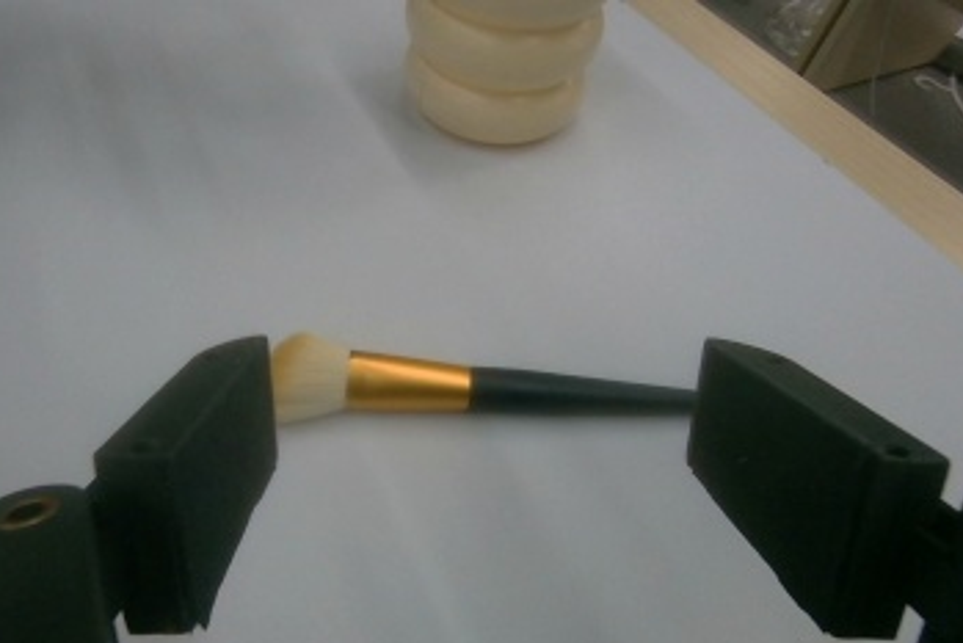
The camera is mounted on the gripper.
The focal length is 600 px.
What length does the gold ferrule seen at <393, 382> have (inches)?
~1.8 inches
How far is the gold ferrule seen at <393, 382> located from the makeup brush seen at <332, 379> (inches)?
~0.9 inches
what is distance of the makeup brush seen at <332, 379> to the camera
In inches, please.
~8.6 inches
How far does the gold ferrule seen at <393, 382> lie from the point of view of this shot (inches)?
~8.8 inches
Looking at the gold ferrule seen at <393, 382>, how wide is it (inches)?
~0.7 inches
